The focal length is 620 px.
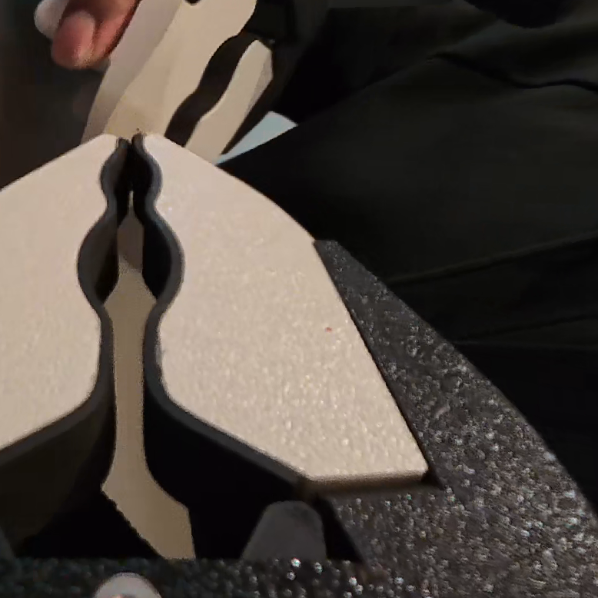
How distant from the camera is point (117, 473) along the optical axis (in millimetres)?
200

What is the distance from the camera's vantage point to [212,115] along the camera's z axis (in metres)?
0.193

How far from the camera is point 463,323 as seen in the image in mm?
326

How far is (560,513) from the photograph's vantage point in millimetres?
73

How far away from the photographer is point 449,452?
76mm

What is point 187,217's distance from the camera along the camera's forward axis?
3.85 inches

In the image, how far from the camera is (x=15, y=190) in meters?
0.095

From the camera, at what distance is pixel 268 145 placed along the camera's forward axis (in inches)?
15.93

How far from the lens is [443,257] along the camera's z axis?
1.113 feet
